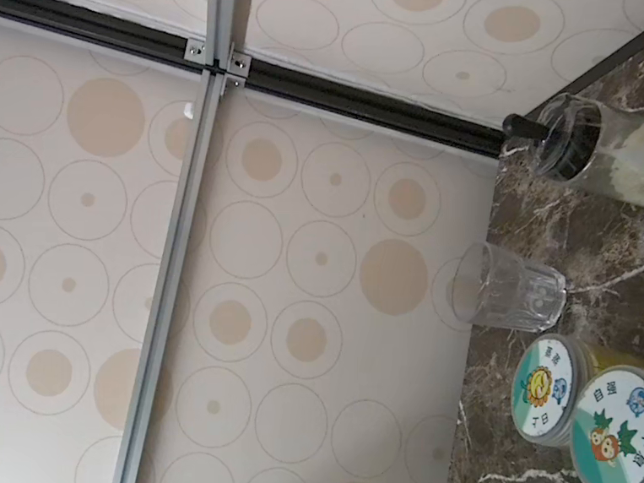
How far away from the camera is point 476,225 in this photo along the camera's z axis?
893 mm

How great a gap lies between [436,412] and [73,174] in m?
0.602

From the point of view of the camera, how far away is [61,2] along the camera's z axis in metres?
0.768

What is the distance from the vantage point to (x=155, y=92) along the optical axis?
80.7cm

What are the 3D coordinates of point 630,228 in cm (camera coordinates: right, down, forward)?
(27.6, -0.6, 54.9)

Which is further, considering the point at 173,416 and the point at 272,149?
the point at 272,149

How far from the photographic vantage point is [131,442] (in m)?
0.701

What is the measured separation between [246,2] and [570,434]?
1.861 ft

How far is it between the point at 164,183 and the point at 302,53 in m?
0.250

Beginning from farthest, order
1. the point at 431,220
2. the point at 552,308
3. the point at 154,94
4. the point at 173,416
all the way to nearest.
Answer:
1. the point at 431,220
2. the point at 154,94
3. the point at 173,416
4. the point at 552,308

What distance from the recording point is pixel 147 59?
79.9cm

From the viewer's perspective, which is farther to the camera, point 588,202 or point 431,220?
point 431,220

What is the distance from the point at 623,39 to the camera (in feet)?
2.201

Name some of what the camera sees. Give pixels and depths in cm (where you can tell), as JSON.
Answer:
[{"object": "glass shaker", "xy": [610, 154]}, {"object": "lidless tumbler", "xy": [507, 294], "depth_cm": 59.8}]

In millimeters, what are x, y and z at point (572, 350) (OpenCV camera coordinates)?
(188, 80, 443)

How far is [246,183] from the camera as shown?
2.685 feet

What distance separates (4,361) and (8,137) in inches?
11.06

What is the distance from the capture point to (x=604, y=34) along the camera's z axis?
668 millimetres
